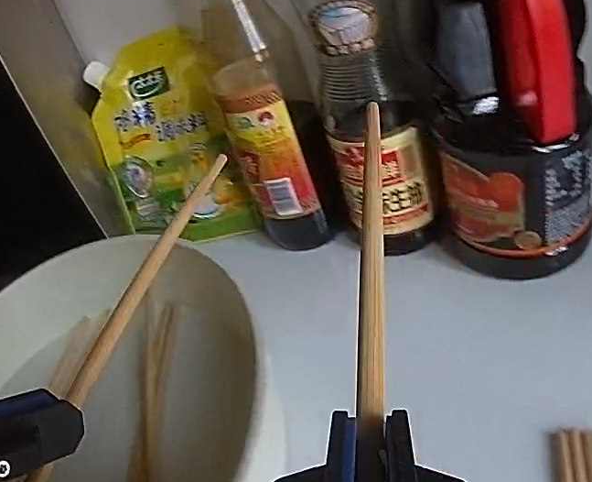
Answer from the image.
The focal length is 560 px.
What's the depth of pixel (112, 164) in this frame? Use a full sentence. From the viewpoint of this photo, pixel (112, 164) is 471 mm away.
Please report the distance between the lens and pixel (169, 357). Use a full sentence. The camera sees pixel (169, 357) at a depth of 351 mm.
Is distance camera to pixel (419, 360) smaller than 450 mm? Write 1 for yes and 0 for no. 1
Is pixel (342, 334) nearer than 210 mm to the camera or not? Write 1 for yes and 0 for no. 0
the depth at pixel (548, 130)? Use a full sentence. The camera is separated from pixel (548, 130) by 265 mm.
